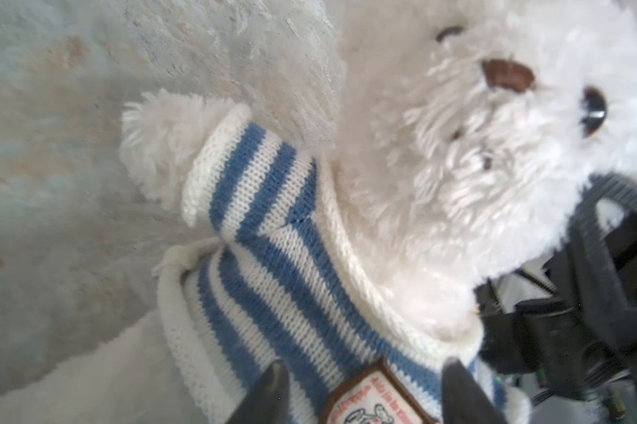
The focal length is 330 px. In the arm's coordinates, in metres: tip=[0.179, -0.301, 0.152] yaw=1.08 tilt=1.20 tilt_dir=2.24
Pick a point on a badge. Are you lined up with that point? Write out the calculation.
Badge: at (375, 422)
Spot straight below the gripper: (167, 395)
Gap right in the picture ≈ 0.028 m
Gap up in the picture ≈ -0.011 m
Picture right, in the arm's axes = (cos(yaw), sin(yaw)) = (cos(1.08), sin(1.08)) = (0.471, 0.882)
Picture up, in the arm's axes = (-sin(yaw), cos(yaw)) = (-0.882, 0.471)
Move = gap right · picture right + gap up · picture up = 0.028 · (0.471, 0.882) + (-0.011) · (-0.882, 0.471) = (0.023, 0.020) m
Goal = tip + move = (0.179, -0.301) + (0.023, 0.020) = (0.202, -0.281) m
Length of the move = √(0.023² + 0.020²) = 0.030 m
Lined up (within 0.02 m)? 0.030 ≥ 0.02, so no
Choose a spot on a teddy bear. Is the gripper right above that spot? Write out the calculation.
Teddy bear: at (505, 87)
Spot straight below the gripper: (167, 395)
Gap right in the picture ≈ 0.004 m
Gap up in the picture ≈ 0.069 m
Picture right, in the arm's axes = (cos(yaw), sin(yaw)) = (cos(1.08), sin(1.08)) = (0.471, 0.882)
Picture up, in the arm's axes = (-sin(yaw), cos(yaw)) = (-0.882, 0.471)
Move = gap right · picture right + gap up · picture up = 0.004 · (0.471, 0.882) + 0.069 · (-0.882, 0.471) = (-0.059, 0.036) m
Goal = tip + move = (0.179, -0.301) + (-0.059, 0.036) = (0.120, -0.265) m
Length of the move = √((-0.059)² + 0.036²) = 0.069 m
Lined up (within 0.02 m)? 0.069 ≥ 0.02, so no
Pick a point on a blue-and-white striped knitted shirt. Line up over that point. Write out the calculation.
Blue-and-white striped knitted shirt: at (273, 302)
Spot straight below the gripper: (167, 395)
Gap right in the picture ≈ -0.008 m (as if seen from straight overhead; perspective puts the point's pixel right of the landing spot)
Gap up in the picture ≈ 0.025 m
Picture right, in the arm's axes = (cos(yaw), sin(yaw)) = (cos(1.08), sin(1.08)) = (0.471, 0.882)
Picture up, in the arm's axes = (-sin(yaw), cos(yaw)) = (-0.882, 0.471)
Move = gap right · picture right + gap up · picture up = -0.008 · (0.471, 0.882) + 0.025 · (-0.882, 0.471) = (-0.026, 0.005) m
Goal = tip + move = (0.179, -0.301) + (-0.026, 0.005) = (0.153, -0.296) m
Length of the move = √((-0.026)² + 0.005²) = 0.026 m
Already lined up (within 0.02 m)? 0.026 ≥ 0.02, so no
